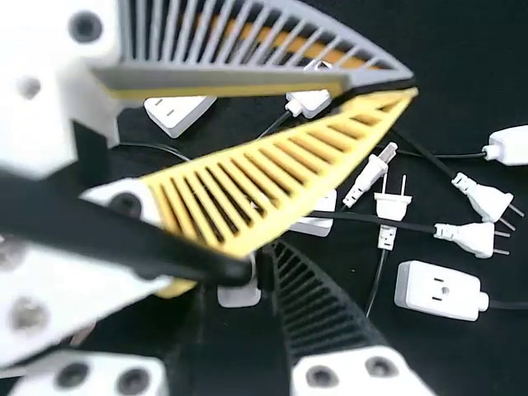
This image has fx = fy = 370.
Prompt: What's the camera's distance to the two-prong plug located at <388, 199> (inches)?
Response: 10.3 inches

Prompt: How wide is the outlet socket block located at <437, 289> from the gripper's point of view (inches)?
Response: 1.2 inches

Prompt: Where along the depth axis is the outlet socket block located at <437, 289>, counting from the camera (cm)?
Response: 23.9 centimeters

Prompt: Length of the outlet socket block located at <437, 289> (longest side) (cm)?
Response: 5.8 centimeters

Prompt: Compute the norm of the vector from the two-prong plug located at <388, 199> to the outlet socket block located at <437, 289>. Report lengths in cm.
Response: 6.6 centimeters

